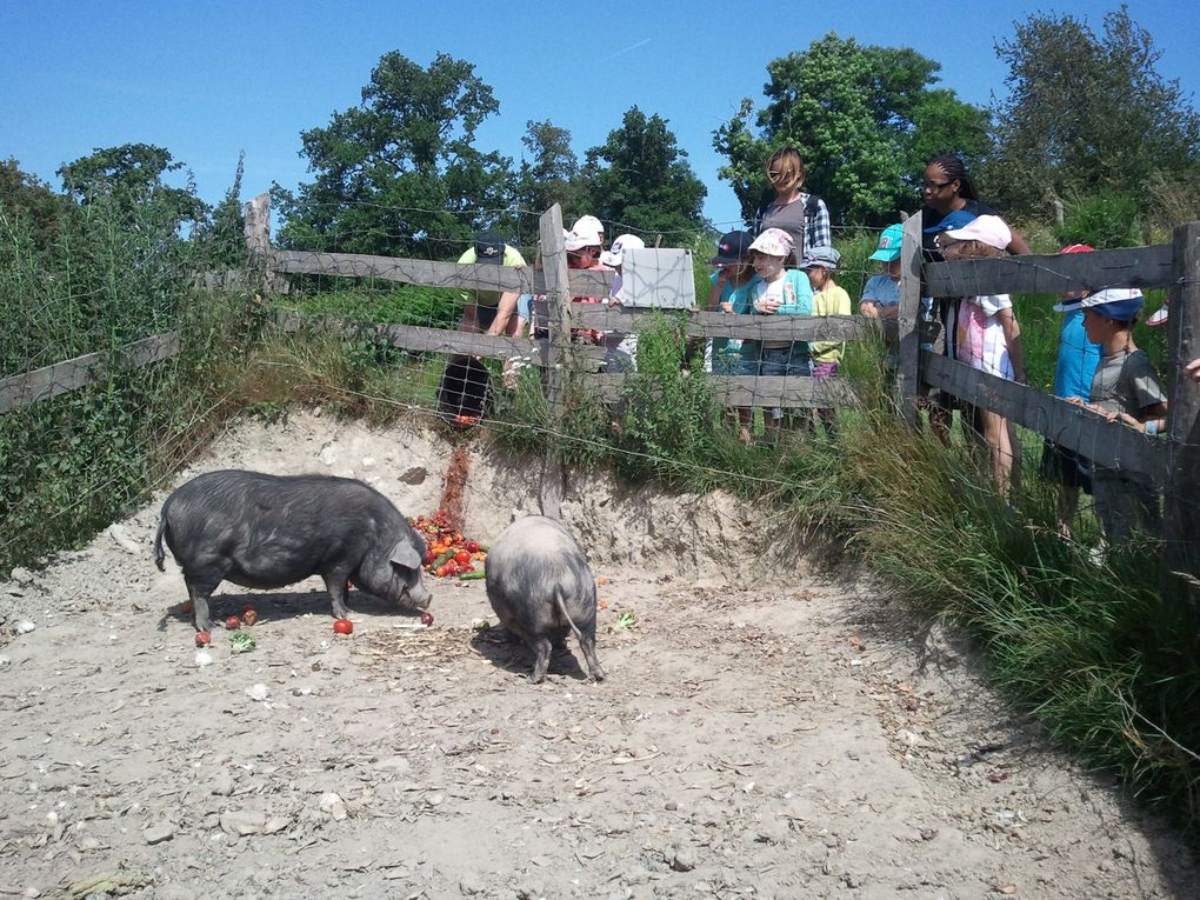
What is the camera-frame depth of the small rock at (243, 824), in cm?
397.1
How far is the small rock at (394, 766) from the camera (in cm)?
434.8
